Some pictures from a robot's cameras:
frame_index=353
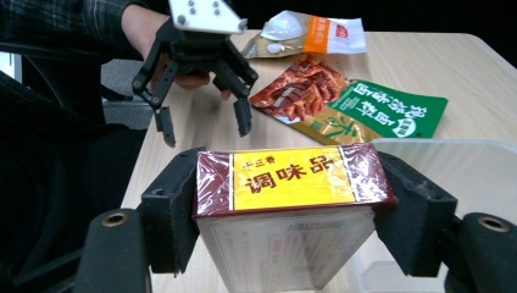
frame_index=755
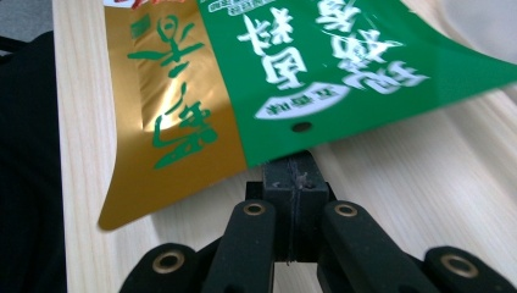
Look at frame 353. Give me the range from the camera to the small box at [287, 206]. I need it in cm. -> 6.4 centimetres
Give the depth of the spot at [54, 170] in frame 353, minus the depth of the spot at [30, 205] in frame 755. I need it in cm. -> 13.4 centimetres
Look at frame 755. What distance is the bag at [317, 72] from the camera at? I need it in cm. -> 12.2 centimetres
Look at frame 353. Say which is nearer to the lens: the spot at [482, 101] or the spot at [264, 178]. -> the spot at [264, 178]
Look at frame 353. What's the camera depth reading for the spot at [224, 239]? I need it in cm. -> 7.5 centimetres
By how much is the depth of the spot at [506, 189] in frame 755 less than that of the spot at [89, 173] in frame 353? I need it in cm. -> 26.3 centimetres
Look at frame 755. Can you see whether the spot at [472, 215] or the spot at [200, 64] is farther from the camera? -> the spot at [200, 64]
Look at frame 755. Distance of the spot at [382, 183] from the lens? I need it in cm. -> 11.5 centimetres
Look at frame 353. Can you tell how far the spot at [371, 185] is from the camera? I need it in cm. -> 6.9 centimetres
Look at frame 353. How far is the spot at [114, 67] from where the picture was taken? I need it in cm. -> 141.4 centimetres
